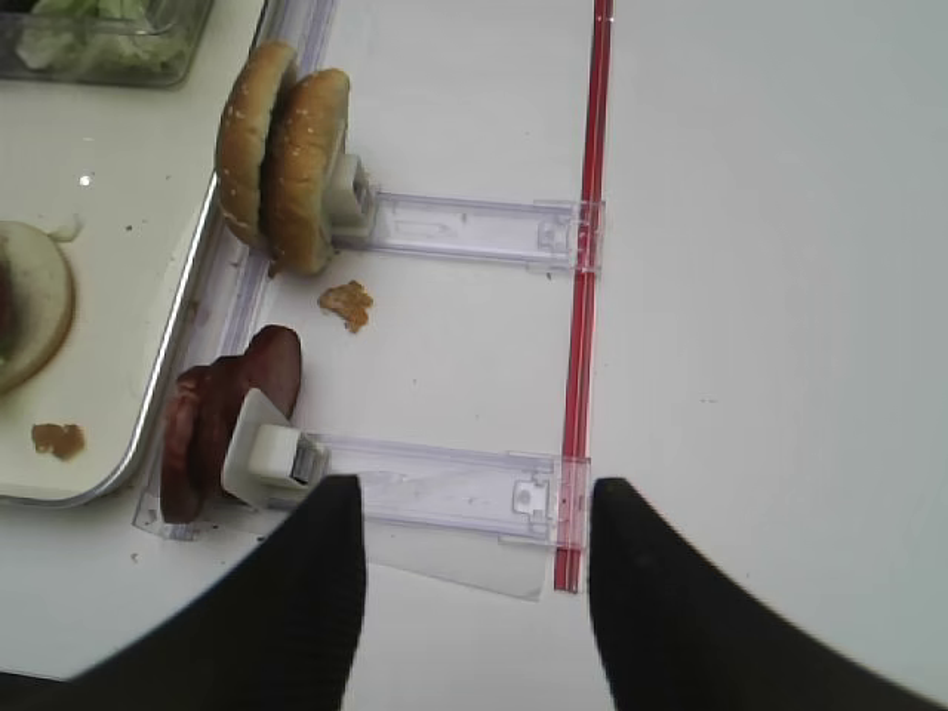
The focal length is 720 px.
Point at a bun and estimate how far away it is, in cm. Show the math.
Pixel: (268, 74)
Edge pixels: (234, 235), (268, 42)
Apparent size = √((268 − 234)² + (235 − 42)²) = 196 px
Physical size ≈ 7.9 cm
Depth = focal length × physical size ÷ apparent size = 720 × 7.9 ÷ 196 = 29.0 cm
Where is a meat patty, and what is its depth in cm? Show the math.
Pixel: (202, 414)
Edge pixels: (162, 475), (293, 333)
Apparent size = √((293 − 162)² + (475 − 333)²) = 193 px
Physical size ≈ 7.4 cm
Depth = focal length × physical size ÷ apparent size = 720 × 7.4 ÷ 193 = 27.6 cm
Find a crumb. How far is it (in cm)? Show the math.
Pixel: (347, 299)
Edge pixels: (332, 287), (368, 318)
Apparent size = √((368 − 332)² + (318 − 287)²) = 48 px
Physical size ≈ 2.4 cm
Depth = focal length × physical size ÷ apparent size = 720 × 2.4 ÷ 48 = 36.0 cm
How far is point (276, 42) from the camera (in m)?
0.296
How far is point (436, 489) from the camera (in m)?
0.314
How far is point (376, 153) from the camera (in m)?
0.386
